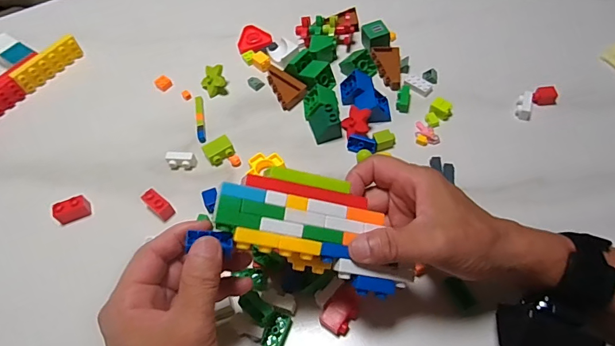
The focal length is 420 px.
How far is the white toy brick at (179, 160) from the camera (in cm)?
47.9
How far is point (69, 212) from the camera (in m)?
0.441
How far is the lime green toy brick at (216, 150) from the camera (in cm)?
48.3
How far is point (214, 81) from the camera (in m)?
0.526
